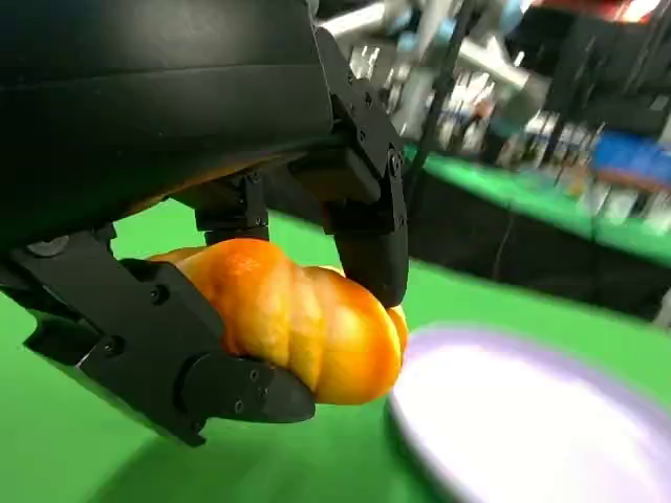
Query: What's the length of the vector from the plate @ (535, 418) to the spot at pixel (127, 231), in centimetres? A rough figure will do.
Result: 40
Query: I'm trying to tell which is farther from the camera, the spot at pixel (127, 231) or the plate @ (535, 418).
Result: spot at pixel (127, 231)
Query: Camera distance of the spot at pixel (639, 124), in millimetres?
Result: 2069
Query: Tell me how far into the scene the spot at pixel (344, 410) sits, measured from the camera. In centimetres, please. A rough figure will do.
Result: 24
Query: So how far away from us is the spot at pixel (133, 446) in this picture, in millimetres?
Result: 179
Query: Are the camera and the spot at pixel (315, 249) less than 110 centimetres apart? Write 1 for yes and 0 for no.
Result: 1
